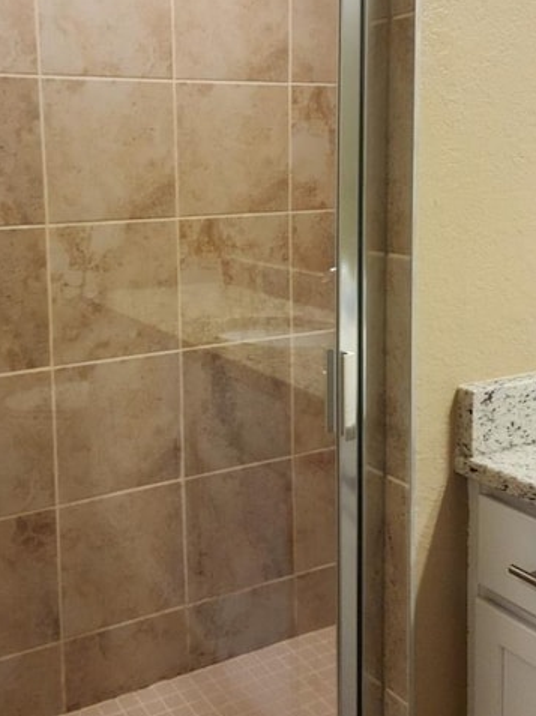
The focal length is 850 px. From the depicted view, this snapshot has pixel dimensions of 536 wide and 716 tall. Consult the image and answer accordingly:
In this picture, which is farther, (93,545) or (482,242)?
(93,545)

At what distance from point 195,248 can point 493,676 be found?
1056 millimetres

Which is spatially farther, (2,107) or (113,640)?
(113,640)

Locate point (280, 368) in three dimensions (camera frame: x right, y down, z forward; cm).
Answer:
(2, 2, 190)

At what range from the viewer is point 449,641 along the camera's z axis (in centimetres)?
146

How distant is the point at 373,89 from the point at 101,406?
104 cm

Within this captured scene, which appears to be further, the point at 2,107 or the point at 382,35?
the point at 2,107

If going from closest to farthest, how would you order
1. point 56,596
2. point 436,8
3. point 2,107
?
point 436,8 < point 2,107 < point 56,596

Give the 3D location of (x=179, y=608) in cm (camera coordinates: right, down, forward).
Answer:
(-22, 61, 217)

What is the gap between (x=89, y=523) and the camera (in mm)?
2041

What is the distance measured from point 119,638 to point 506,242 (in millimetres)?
1360

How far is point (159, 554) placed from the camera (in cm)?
213

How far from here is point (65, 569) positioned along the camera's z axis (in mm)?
2030

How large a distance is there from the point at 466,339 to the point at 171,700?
127cm

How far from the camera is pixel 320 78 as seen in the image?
1.53m

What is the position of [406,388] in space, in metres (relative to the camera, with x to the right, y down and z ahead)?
(0.21, 0.04, 1.33)

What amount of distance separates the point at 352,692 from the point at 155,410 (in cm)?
80

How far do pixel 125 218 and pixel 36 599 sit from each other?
0.90 metres

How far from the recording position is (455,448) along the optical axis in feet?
4.53

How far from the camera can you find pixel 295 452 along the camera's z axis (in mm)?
1951

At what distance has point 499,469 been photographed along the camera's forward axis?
51.9 inches

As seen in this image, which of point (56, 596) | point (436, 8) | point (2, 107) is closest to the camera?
point (436, 8)

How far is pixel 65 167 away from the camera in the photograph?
1816mm
